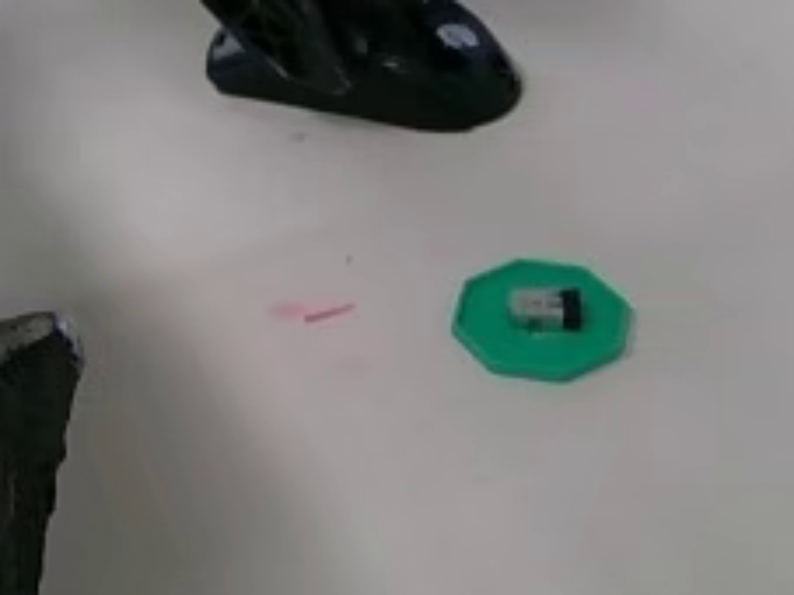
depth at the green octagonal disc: 0.359 m
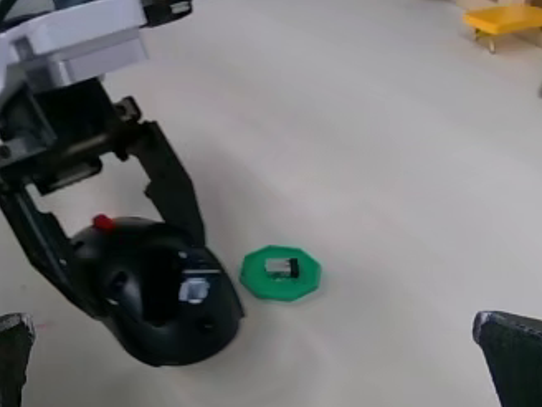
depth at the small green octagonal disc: 0.371 m
